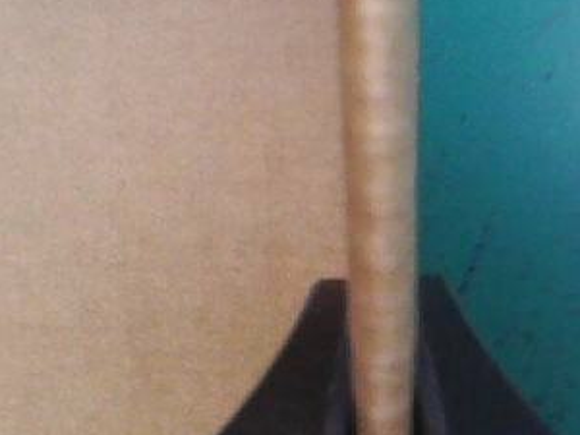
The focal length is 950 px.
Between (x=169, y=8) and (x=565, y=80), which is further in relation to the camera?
(x=565, y=80)

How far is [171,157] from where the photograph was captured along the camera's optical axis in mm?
195

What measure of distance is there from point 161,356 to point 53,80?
6.1 cm

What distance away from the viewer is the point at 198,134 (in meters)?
0.192

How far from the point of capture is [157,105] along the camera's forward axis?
0.193 m

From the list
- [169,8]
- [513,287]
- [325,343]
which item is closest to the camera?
[325,343]

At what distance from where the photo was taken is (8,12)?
0.196m

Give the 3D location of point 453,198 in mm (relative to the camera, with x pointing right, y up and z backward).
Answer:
(56, 6, -326)

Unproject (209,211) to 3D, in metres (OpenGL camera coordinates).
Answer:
(-0.016, 0.001, -0.195)

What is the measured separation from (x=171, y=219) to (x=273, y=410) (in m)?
0.111

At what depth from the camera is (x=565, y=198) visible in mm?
306

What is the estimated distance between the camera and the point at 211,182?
0.637ft

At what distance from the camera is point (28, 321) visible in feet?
0.687

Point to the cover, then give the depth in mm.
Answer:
(58, 103), 197 mm

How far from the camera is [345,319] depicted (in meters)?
0.106

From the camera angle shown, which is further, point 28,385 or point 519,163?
point 519,163
